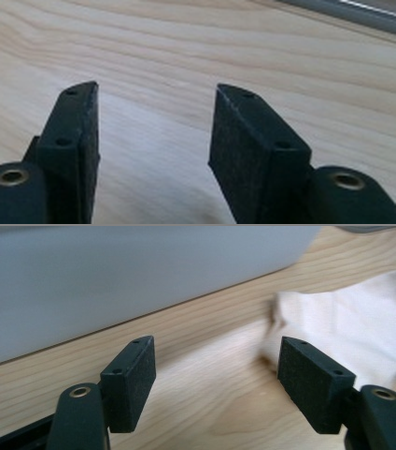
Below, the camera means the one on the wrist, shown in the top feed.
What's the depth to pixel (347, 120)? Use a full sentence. Measured from the camera, pixel (347, 120) is 14.2 centimeters away.
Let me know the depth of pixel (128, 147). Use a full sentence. The distance from the camera to pixel (128, 147) is 13.1 centimeters.
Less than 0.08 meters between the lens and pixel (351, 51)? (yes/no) no
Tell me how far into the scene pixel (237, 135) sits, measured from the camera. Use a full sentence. Pixel (237, 135) lies at roughly 8.8 centimeters from the camera.
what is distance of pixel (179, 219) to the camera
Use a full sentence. In this image, the depth of pixel (179, 219) is roughly 11.9 centimeters.
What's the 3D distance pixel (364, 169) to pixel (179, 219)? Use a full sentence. Going straight from pixel (364, 169) to pixel (179, 219) covers 6.0 centimeters.
